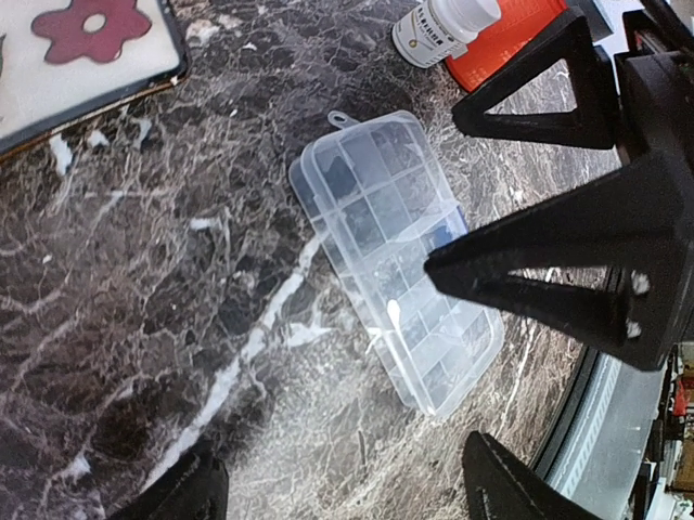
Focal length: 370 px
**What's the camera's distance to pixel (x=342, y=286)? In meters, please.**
0.151

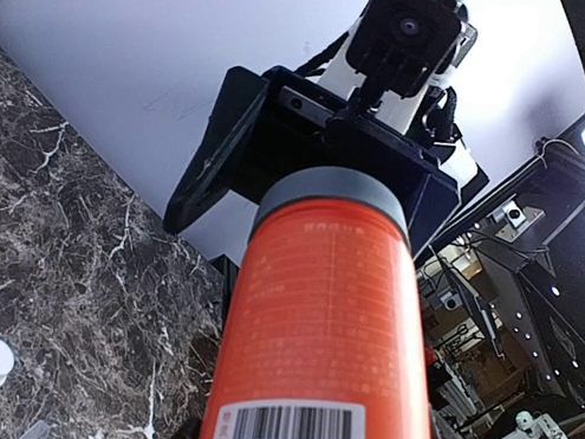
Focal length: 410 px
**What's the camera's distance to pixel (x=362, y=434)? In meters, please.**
0.061

